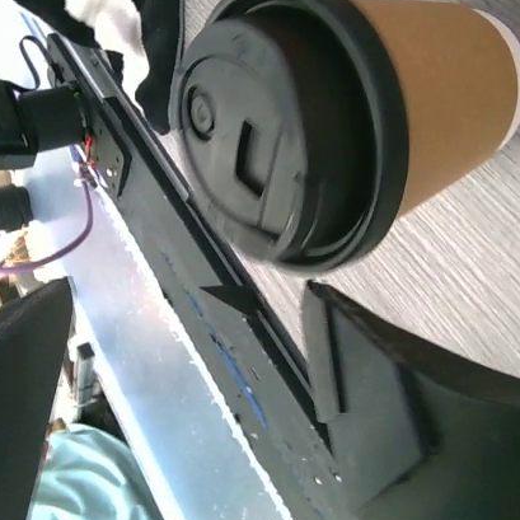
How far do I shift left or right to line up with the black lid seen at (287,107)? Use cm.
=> Right: 2.5 cm.
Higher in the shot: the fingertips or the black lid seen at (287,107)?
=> The black lid seen at (287,107).
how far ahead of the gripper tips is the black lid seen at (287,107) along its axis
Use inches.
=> Approx. 0.7 in.
